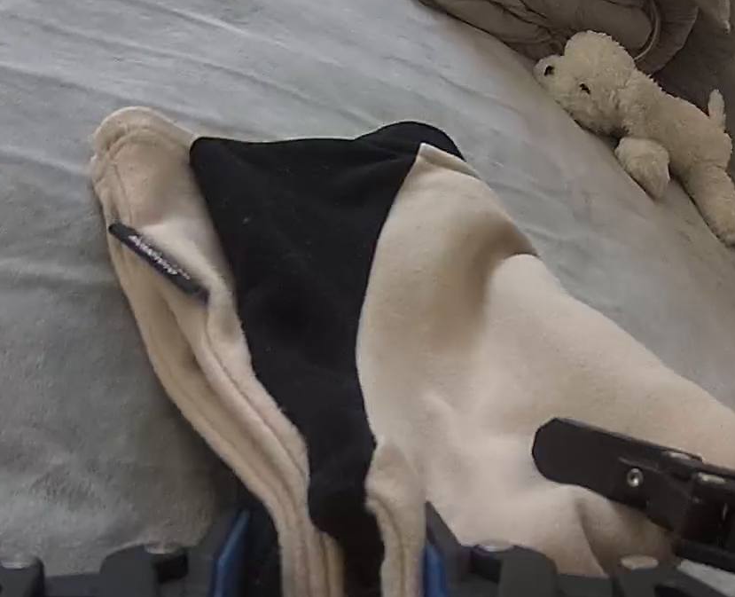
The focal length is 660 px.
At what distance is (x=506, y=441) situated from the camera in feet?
0.63

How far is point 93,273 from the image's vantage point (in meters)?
0.20

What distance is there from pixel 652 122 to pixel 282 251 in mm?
667

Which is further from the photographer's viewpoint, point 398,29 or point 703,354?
point 398,29

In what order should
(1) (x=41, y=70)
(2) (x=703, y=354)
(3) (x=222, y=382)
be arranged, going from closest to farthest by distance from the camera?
(3) (x=222, y=382) → (1) (x=41, y=70) → (2) (x=703, y=354)

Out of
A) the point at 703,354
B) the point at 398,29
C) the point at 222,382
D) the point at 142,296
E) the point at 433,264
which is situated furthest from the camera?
the point at 398,29

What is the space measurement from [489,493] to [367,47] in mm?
417

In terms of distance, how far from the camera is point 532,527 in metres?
0.16

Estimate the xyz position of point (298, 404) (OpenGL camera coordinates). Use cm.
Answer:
(-1.7, -2.6, -15.8)

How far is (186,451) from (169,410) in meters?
0.01

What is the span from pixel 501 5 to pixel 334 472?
786 millimetres

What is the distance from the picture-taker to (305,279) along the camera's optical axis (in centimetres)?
19.5

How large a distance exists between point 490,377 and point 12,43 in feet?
0.84

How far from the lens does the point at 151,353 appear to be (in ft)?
0.60

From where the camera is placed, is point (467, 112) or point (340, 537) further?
point (467, 112)

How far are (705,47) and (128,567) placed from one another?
3.719 feet

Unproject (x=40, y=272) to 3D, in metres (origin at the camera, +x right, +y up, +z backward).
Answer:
(-0.102, 0.010, -0.191)

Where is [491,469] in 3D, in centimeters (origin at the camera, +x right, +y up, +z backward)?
(3.5, -4.8, -18.1)

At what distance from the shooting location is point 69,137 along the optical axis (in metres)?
0.24

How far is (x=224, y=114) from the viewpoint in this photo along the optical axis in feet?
1.05

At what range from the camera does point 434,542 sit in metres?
0.12

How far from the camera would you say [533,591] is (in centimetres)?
8.5
